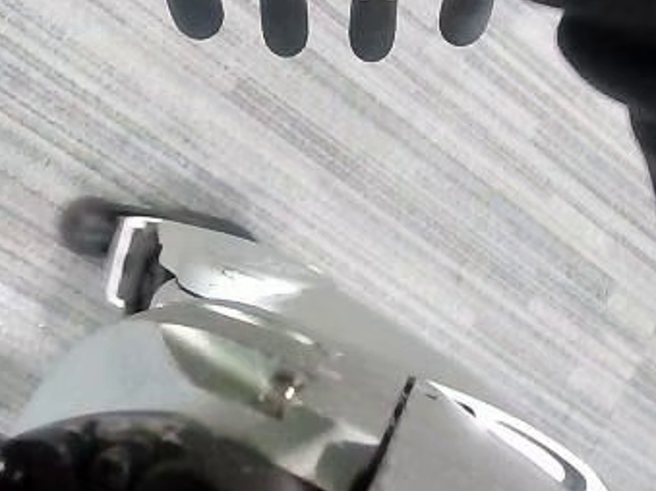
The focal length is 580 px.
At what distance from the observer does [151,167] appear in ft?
1.894

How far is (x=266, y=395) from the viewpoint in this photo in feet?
0.466

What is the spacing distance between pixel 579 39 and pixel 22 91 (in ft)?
1.911

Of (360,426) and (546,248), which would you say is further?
(546,248)

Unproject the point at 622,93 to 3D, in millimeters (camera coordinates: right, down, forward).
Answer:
(35, -18, 68)

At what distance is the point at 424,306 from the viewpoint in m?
0.663

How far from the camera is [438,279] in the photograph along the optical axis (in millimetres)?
662

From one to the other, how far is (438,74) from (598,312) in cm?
35.9

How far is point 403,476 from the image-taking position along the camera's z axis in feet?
0.352

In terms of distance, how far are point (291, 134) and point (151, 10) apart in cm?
17.9

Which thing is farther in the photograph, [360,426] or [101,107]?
[101,107]

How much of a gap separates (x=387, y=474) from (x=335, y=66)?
54.7 centimetres

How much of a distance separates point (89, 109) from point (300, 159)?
0.683 feet

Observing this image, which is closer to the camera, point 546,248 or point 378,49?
point 378,49

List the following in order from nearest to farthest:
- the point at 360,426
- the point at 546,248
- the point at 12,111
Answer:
the point at 360,426 → the point at 12,111 → the point at 546,248

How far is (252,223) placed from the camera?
60.5cm

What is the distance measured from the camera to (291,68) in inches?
23.31

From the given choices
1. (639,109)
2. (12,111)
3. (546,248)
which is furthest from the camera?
(546,248)

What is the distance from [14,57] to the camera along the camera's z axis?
21.23 inches

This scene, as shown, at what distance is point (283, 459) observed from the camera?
11.7 centimetres

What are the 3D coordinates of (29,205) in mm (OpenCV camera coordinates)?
(-279, -39, 564)

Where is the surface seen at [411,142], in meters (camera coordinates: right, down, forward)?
(0.093, -0.115, 0.636)

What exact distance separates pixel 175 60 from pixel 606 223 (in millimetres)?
537
